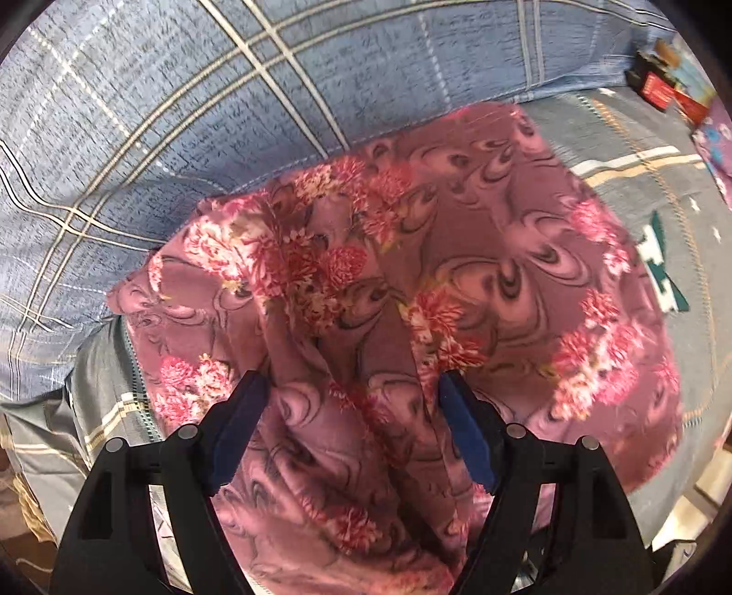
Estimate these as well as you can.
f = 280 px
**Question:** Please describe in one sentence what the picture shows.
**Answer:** Two dark gripper fingers are positioned over a crumpled mauve cloth with pink flowers, which lies on a grey patterned sheet beside a blue plaid fabric item.

**Question:** Distance of the blue plaid pillow near (x=229, y=114) from the lens? Measure in cm. Number only.
**Answer:** 12.2

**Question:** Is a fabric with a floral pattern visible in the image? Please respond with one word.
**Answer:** Yes

**Question:** Which of pixel (x=188, y=276) and the point near (x=481, y=274) is the camera farther from?
**Answer:** pixel (x=188, y=276)

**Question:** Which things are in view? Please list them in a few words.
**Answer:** Floral cloth, blue plaid fabric item, grey patterned sheet, gripper fingers

